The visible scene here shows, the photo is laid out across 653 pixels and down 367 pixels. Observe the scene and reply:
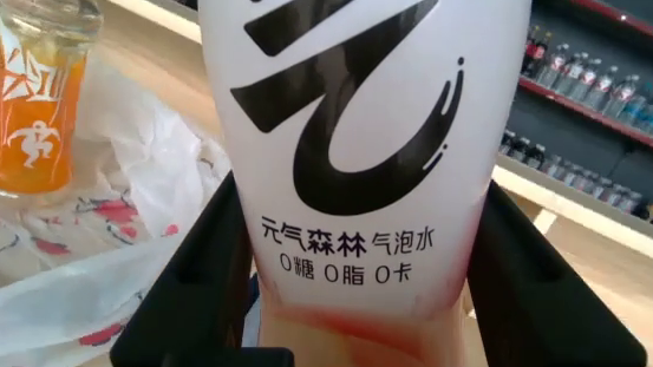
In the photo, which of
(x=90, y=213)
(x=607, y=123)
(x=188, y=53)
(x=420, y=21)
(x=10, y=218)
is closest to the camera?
(x=420, y=21)

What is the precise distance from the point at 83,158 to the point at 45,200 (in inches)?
2.63

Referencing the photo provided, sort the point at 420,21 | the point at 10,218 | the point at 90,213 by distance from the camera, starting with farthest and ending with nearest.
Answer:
1. the point at 90,213
2. the point at 10,218
3. the point at 420,21

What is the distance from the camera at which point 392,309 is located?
0.092m

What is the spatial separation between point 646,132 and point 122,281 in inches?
82.54

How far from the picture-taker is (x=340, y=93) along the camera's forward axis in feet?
0.215

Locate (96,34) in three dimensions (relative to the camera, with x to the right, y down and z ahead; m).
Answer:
(-0.187, -0.121, 0.316)

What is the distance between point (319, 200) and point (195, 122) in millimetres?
564

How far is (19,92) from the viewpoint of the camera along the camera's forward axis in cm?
29.9

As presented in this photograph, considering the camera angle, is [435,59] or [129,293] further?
[129,293]

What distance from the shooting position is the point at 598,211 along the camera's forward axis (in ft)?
1.383

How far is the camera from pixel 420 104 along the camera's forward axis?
0.219 ft

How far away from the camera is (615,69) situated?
167.6cm

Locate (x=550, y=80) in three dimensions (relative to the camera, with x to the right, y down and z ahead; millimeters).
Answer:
(1001, -458, 1733)

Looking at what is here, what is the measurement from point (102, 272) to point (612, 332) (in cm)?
27.6

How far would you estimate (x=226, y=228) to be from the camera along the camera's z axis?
0.095m

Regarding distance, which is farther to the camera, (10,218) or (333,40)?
(10,218)

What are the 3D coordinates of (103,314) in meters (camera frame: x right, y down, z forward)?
(-0.142, 0.084, 0.250)

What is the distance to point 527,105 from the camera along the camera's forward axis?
5.872 feet

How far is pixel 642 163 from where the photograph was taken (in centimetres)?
177.4

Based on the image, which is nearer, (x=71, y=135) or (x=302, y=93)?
(x=302, y=93)

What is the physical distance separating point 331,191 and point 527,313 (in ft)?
0.142

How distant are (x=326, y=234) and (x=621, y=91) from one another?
208.5 cm
